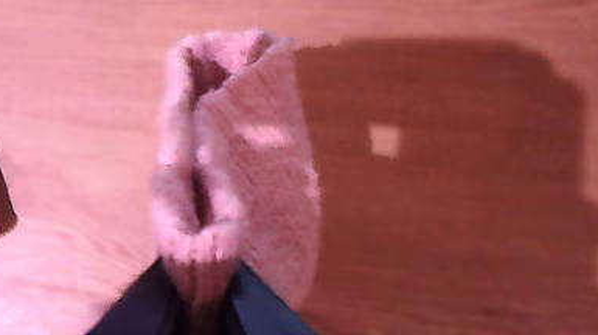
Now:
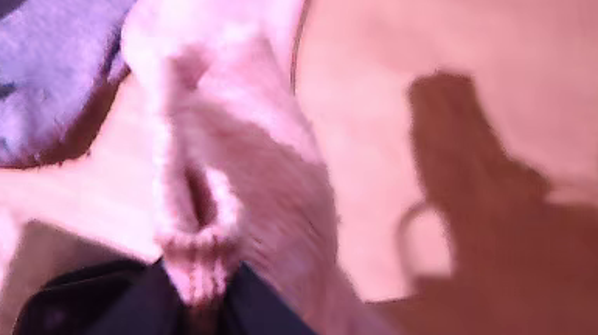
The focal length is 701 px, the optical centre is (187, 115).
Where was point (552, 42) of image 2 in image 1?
hidden
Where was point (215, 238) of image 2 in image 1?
moved
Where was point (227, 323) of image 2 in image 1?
on the gripper
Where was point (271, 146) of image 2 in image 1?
moved
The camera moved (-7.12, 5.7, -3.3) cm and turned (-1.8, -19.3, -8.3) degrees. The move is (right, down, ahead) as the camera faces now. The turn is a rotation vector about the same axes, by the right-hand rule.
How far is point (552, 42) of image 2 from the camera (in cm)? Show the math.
Match in image 1: hidden, so can't triangulate
Estimated depth ≈ 34.1 cm
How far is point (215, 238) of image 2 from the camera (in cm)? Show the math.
Match in image 1: it moved, so can't triangulate
Estimated depth ≈ 10.2 cm
